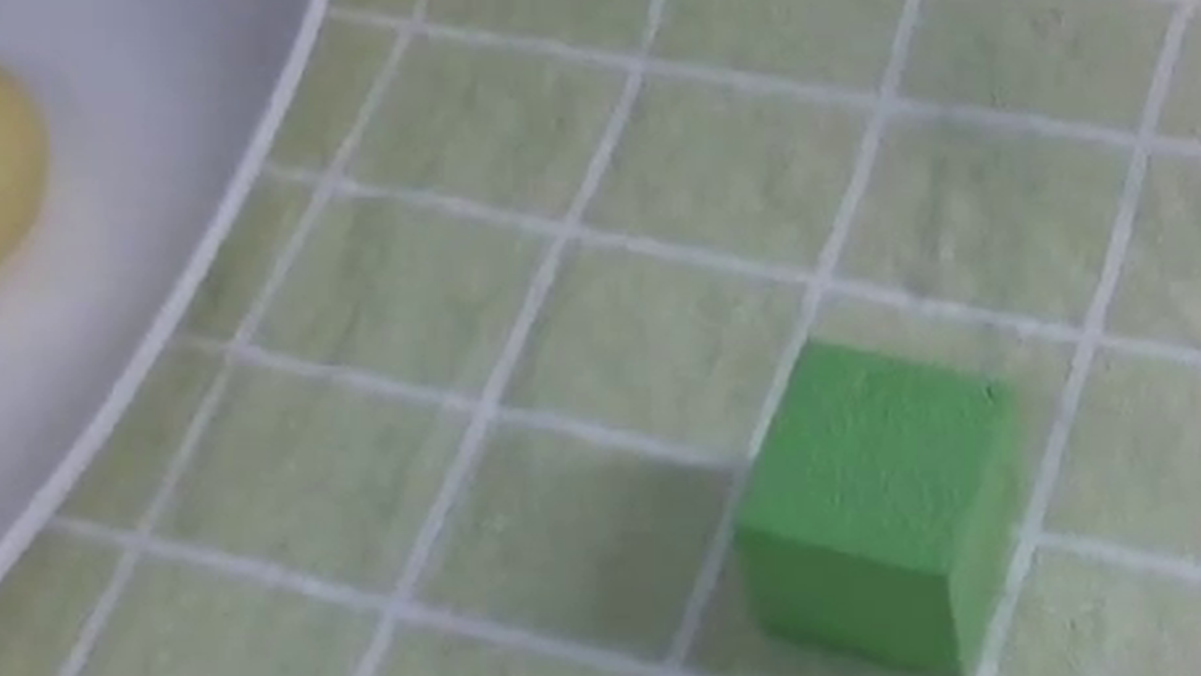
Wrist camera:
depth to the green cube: 35.9 centimeters.
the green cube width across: 4.2 centimeters.
